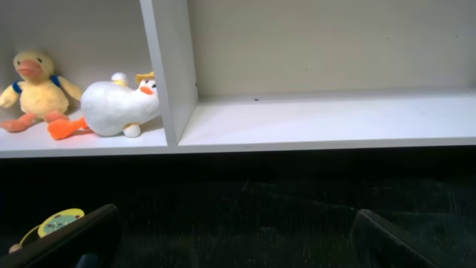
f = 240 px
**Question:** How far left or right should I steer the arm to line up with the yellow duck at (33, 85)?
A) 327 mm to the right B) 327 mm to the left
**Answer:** B)

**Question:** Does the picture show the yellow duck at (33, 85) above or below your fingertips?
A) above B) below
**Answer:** A)

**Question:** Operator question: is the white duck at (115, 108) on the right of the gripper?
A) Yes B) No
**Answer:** B)

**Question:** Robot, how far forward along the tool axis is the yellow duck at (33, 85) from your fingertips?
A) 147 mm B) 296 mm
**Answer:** B)

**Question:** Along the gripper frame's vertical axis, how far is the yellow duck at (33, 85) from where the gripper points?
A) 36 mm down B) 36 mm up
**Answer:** A)

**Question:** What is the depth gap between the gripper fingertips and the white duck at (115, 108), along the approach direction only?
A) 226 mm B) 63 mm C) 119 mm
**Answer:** A)

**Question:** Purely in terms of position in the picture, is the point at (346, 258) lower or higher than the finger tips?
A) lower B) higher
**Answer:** A)

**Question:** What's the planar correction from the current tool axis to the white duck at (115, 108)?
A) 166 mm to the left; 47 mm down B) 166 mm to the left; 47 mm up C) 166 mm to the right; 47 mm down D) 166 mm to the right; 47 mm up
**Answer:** A)

